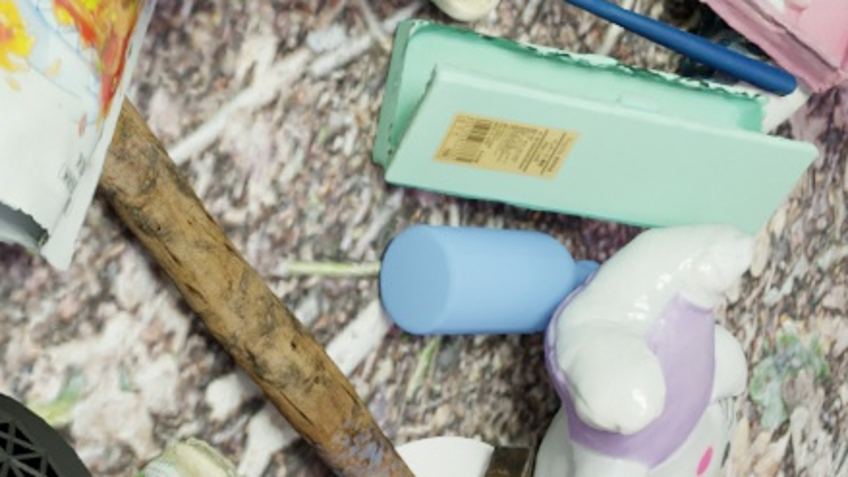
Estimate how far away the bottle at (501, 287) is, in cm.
81.5
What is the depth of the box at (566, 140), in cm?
77.1
